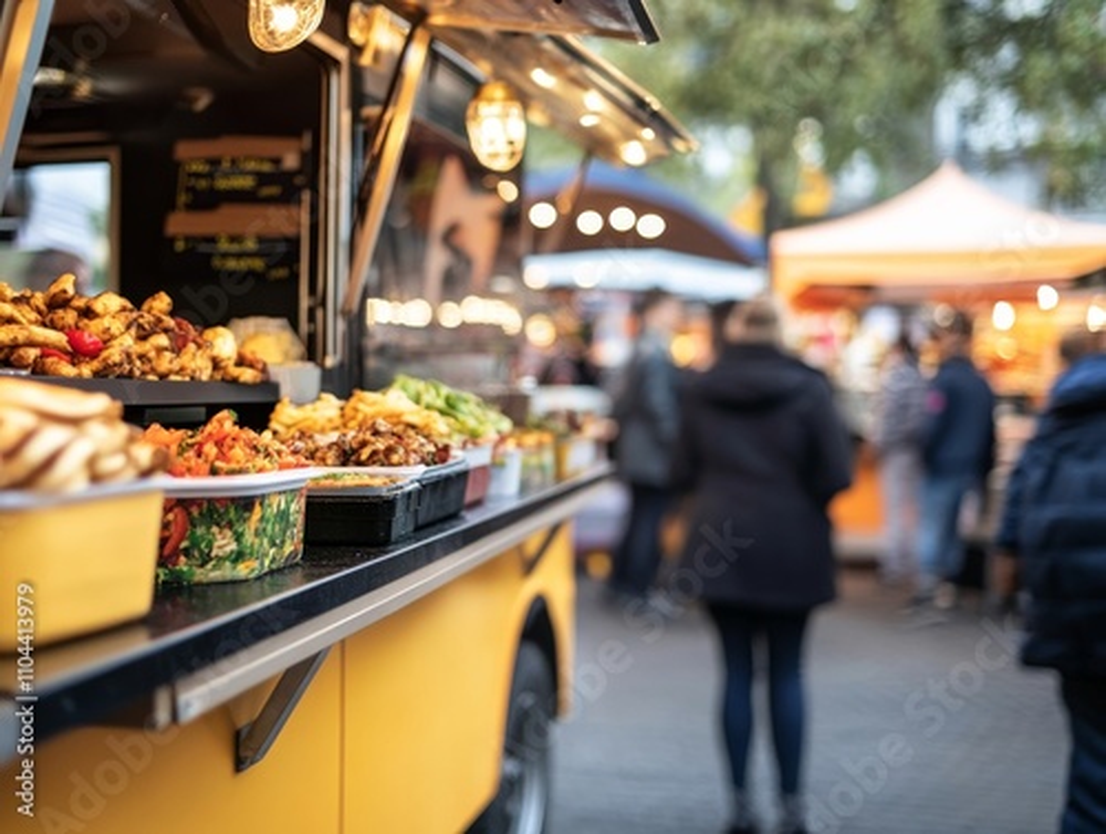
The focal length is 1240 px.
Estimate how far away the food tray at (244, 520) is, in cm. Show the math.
Opposite edges: (160, 526), (305, 526)
Actual size: about 24.0 cm
Size in the image = 305 - 160 = 145 px
Distance from the camera = focal length * actual size / size in the image = 1240 * 24.0 / 145 = 205.2 cm
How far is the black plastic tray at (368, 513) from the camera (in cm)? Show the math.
Opposite edges: (305, 519), (416, 512)
Actual size: about 23.2 cm
Size in the image = sqrt((416 - 305)^2 + (519 - 512)^2) = 111 px
Distance from the camera = focal length * actual size / size in the image = 1240 * 23.2 / 111 = 259.2 cm
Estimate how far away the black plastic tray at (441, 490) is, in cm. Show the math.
Opposite edges: (464, 459), (416, 529)
Actual size: about 21.2 cm
Size in the image = sqrt((464 - 416)^2 + (529 - 459)^2) = 85 px
Distance from the camera = focal length * actual size / size in the image = 1240 * 21.2 / 85 = 309.3 cm
